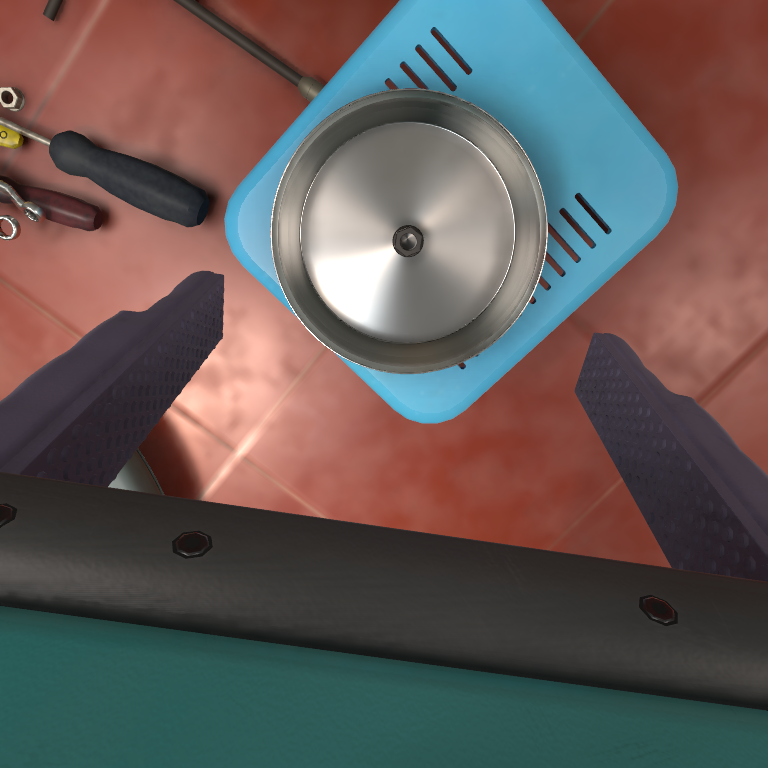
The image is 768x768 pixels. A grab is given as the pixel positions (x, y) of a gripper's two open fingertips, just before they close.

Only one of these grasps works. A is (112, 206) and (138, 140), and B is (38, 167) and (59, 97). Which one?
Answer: A

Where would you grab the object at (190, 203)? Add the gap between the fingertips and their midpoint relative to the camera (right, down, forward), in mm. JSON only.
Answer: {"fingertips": [[125, 212], [147, 145]], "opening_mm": 58, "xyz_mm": [-205, -169, 482]}

